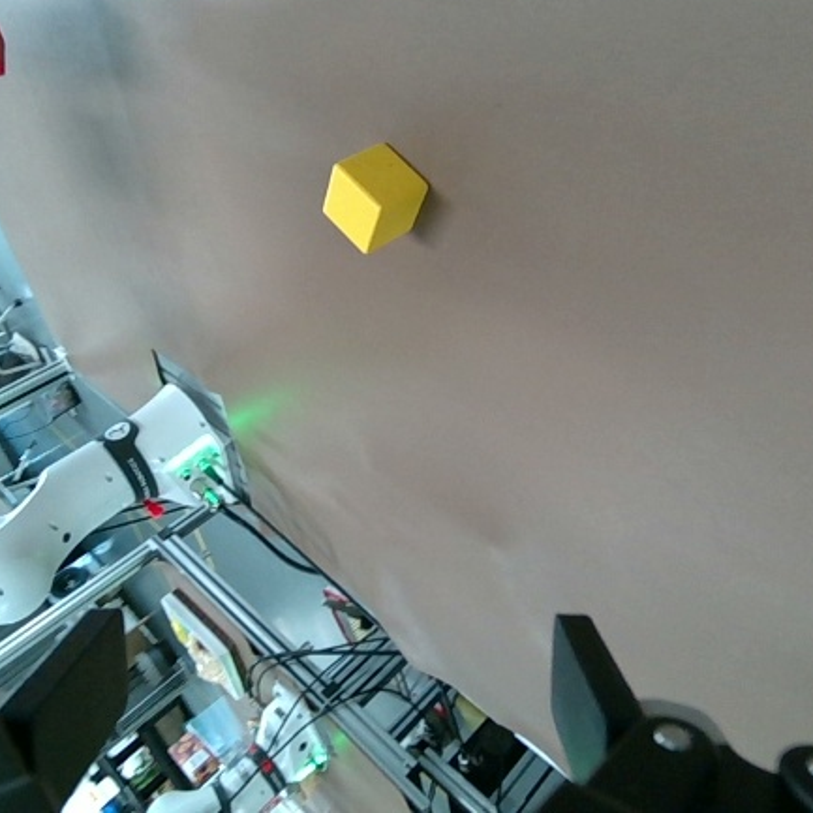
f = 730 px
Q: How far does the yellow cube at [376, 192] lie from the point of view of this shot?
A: The yellow cube at [376, 192] sits about 49.4 cm away.
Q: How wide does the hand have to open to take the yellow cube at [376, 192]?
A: My estimate is 7.1 cm.
